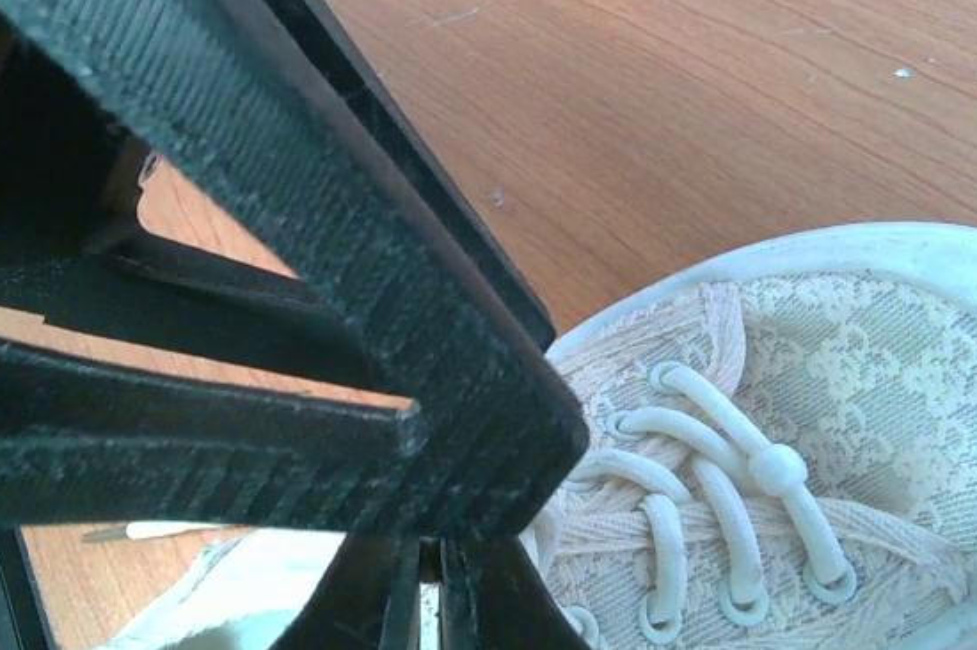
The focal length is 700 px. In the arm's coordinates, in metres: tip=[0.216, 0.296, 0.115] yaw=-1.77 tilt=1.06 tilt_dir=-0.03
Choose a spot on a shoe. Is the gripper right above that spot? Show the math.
Shoe: pixel (764, 526)
Going straight down, the gripper lands at: (427, 513)
Offset right in the image: about 0.049 m
Offset up in the image: about 0.006 m
Image right, in the arm's axes = (cos(yaw), sin(yaw)) = (cos(-1.77), sin(-1.77)) = (-0.198, -0.980)
Image up, in the arm's axes = (-sin(yaw), cos(yaw)) = (0.980, -0.198)
Move = offset right * image right + offset up * image up = 0.049 * (-0.198, -0.980) + 0.006 * (0.980, -0.198) = (-0.004, -0.049) m
New position = tip + move = (0.216, 0.296) + (-0.004, -0.049) = (0.212, 0.247) m
Distance to move = sqrt((-0.004)^2 + (-0.049)^2) = 0.049 m
Lined up (within 0.02 m)? 0.049 >= 0.02, so no
